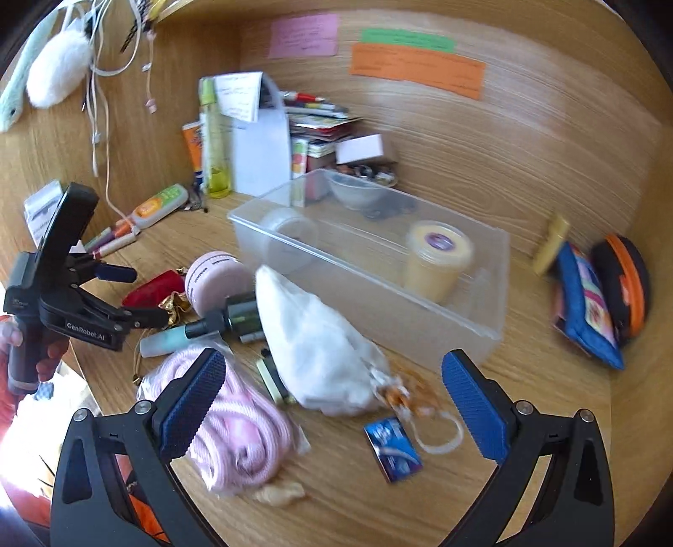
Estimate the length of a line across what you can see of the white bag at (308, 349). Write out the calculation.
Physical size ≈ 4.9 cm
Opposite edges: (282, 380), (340, 313)
Size in pixels = √((340 - 282)² + (380 - 313)²) = 89 px
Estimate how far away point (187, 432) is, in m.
0.07
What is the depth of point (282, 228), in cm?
24.2
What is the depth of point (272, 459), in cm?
13.5
